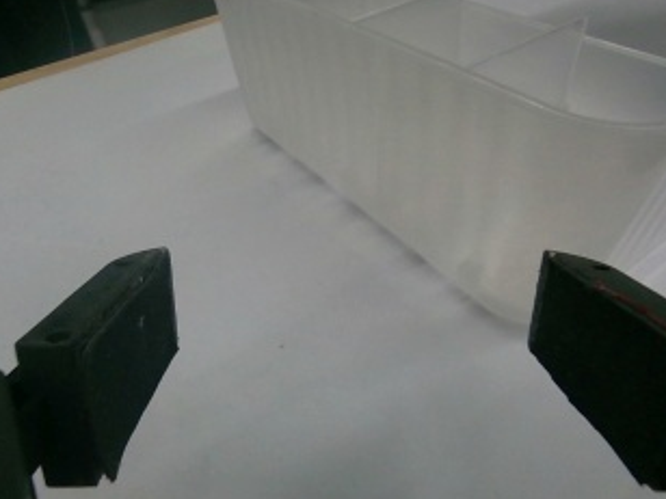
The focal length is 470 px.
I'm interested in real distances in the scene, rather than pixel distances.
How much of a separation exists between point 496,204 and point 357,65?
72mm

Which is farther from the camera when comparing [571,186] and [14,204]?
[14,204]

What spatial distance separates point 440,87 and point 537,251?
0.196 ft

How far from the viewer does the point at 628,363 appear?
2.98 inches

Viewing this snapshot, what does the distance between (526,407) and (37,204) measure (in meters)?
0.26

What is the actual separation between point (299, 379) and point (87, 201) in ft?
0.54

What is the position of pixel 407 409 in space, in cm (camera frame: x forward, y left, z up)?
(16.2, -2.5, -5.5)

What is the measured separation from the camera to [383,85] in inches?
6.58

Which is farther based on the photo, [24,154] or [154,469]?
[24,154]

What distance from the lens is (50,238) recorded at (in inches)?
9.11

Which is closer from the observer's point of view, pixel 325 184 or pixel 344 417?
pixel 344 417

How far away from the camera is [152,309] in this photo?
0.281 ft

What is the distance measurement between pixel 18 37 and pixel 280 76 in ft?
5.05

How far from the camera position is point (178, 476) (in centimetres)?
14.8

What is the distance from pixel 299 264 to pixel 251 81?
0.11 metres

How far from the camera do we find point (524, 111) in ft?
0.41

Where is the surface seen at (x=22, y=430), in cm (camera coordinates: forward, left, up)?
(5.9, 4.1, -2.4)

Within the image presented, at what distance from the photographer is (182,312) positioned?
195 mm

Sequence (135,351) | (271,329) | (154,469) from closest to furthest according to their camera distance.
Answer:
(135,351) → (154,469) → (271,329)

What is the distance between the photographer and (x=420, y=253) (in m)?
0.20

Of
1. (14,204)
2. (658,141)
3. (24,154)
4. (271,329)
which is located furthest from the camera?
(24,154)

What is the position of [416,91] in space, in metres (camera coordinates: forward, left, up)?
(0.156, -0.027, 0.052)

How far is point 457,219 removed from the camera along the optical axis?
0.565 feet
